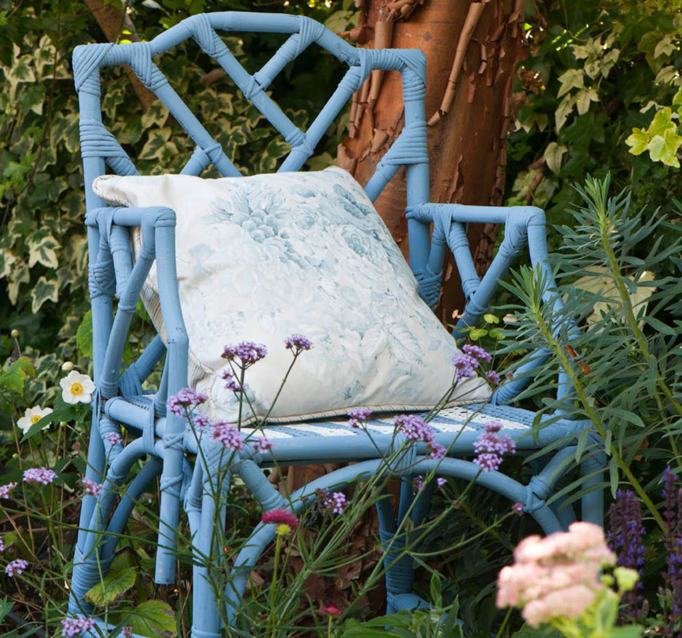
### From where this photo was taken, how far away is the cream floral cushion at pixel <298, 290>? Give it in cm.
205.7

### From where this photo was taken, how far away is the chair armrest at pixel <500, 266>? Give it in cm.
223.4

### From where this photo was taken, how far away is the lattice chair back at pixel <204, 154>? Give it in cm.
242.0

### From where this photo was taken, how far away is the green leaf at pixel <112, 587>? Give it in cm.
217.4

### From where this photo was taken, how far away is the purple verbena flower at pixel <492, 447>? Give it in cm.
175.8

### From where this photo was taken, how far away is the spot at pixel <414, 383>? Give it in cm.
204.1

